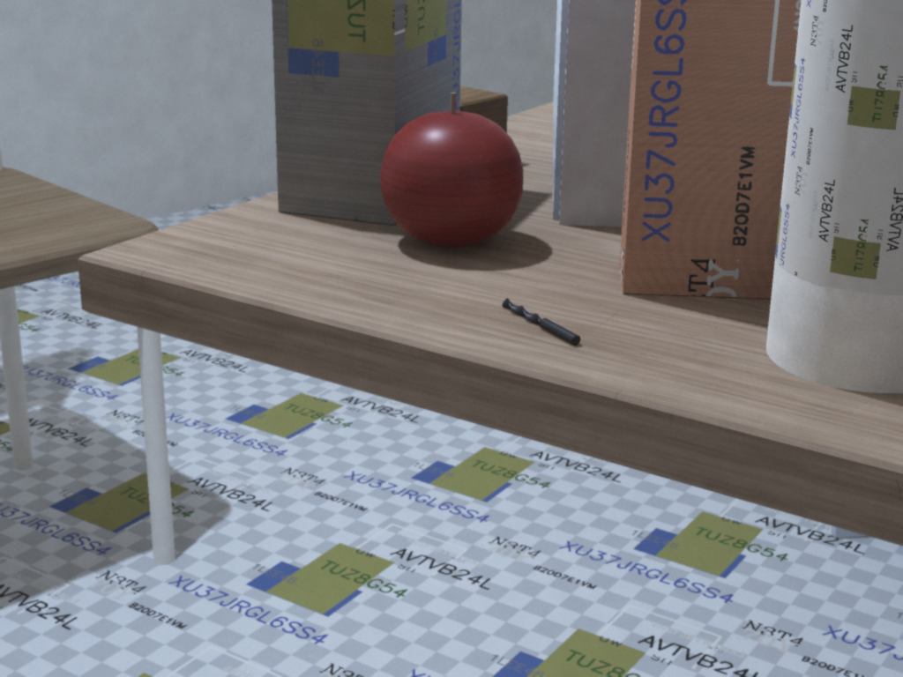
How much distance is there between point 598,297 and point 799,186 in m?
0.13

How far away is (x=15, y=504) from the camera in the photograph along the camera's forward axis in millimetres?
2011

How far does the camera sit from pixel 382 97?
2.355ft

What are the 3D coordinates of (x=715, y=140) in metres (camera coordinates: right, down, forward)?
(0.116, -0.087, 0.615)

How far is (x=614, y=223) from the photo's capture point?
745 mm

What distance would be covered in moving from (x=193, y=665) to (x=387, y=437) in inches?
26.15

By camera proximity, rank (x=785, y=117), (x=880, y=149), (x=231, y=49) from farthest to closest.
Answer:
(x=231, y=49)
(x=785, y=117)
(x=880, y=149)

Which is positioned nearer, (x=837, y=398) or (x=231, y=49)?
(x=837, y=398)

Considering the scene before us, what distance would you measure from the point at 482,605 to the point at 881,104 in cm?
134.8

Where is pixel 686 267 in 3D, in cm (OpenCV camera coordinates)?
(10.7, -3.2, 63.7)

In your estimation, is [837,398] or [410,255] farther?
[410,255]

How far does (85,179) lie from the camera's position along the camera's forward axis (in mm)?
3214

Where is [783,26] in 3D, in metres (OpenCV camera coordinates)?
(0.141, -0.132, 0.596)

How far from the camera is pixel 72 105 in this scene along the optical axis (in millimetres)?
3141

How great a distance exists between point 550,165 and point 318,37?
0.20 meters

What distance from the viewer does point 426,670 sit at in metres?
1.65

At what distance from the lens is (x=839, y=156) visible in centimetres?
51.8

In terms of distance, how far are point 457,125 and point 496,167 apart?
0.03 meters

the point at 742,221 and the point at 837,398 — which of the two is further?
the point at 742,221

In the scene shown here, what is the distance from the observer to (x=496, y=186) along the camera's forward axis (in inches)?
26.59

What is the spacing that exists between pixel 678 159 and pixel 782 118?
0.156ft

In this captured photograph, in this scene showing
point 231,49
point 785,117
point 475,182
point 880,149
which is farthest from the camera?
point 231,49

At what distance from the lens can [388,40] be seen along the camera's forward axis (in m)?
0.71
